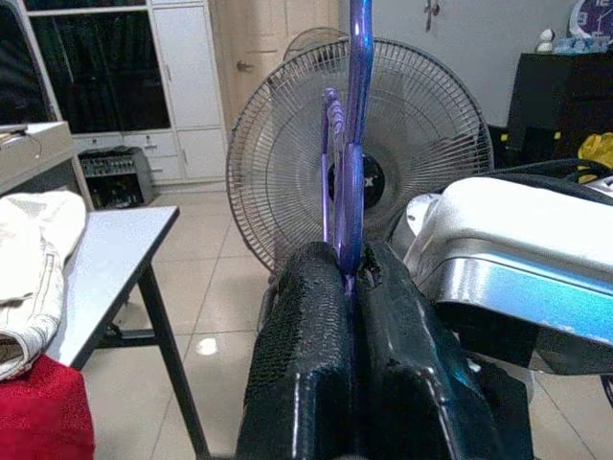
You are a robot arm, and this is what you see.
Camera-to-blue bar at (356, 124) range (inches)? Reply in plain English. In camera coordinates, the blue bar at (356, 124) has a depth of 3.2 in.
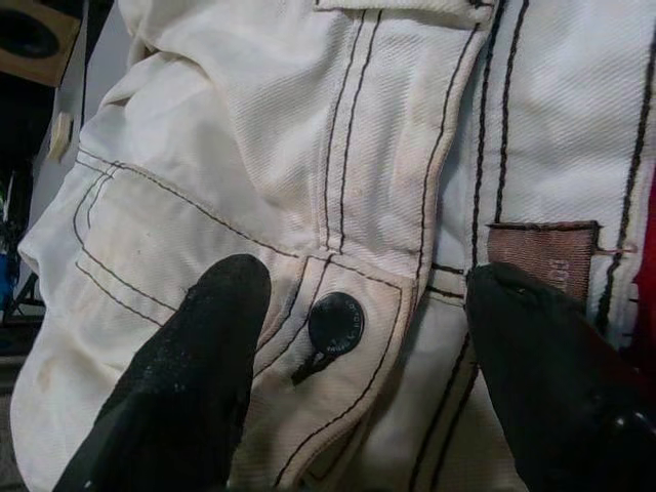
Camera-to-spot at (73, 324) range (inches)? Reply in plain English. In camera coordinates, the spot at (73, 324) has a depth of 5.7 in.
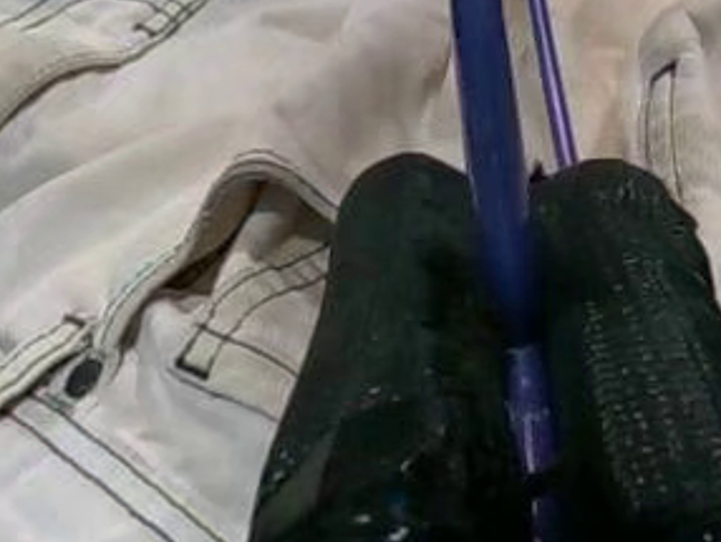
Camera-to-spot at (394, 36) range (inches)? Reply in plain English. In camera coordinates, the spot at (394, 36) has a depth of 10.6 in.
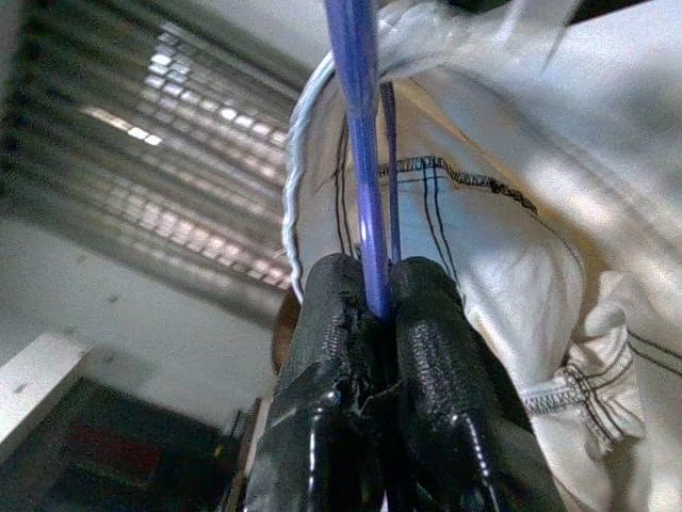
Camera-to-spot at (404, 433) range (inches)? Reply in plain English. In camera coordinates, the spot at (404, 433) has a depth of 2.4 in.
